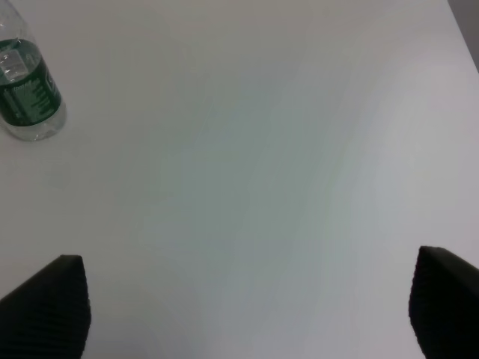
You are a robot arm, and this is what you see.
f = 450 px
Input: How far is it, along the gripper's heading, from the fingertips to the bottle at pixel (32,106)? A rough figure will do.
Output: The bottle at pixel (32,106): 25 centimetres.
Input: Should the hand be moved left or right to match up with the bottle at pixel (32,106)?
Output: The bottle at pixel (32,106)? left.
